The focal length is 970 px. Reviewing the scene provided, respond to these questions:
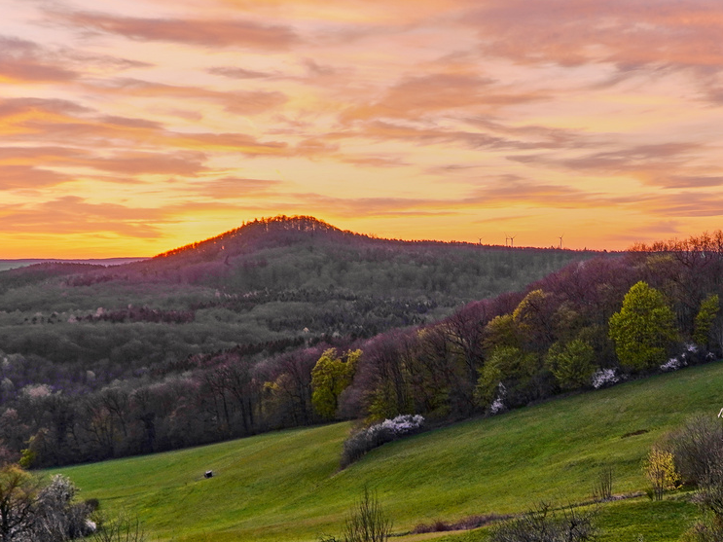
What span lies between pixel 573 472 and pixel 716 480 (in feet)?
87.4

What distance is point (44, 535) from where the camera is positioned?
232ft

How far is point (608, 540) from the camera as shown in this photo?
177 feet

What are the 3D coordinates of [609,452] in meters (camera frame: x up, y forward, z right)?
(-15.01, 76.70, 20.45)

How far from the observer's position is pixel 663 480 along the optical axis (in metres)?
62.2

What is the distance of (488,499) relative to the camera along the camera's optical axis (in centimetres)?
7374

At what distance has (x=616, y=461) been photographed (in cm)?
7362

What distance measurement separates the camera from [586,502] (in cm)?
6341

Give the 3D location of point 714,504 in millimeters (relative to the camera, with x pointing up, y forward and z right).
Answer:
(-11691, 45666, 17636)

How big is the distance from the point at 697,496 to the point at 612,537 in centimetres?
735

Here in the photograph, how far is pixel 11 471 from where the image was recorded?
84454 mm

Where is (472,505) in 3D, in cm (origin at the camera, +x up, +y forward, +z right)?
(-1808, 7299, 864)

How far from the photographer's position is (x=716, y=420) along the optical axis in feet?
230

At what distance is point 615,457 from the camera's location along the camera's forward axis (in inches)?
2942
